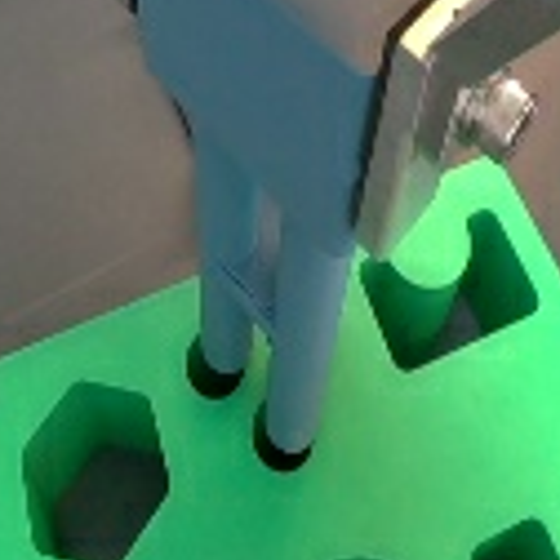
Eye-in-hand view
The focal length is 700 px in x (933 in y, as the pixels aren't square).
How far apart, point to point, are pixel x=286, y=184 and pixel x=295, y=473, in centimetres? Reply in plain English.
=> Looks like 11.4 centimetres.
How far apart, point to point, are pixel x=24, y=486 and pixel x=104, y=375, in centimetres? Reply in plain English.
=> Looks like 4.0 centimetres.
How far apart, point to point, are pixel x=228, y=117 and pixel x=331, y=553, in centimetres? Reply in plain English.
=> Looks like 12.8 centimetres.
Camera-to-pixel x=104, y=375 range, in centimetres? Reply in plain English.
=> Close to 25.6 centimetres.
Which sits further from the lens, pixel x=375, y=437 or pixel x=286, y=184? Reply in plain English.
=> Pixel x=375, y=437, by depth.
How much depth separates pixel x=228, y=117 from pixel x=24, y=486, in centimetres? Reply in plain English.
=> By about 8.4 centimetres.
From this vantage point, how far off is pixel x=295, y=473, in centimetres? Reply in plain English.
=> 24.6 centimetres.
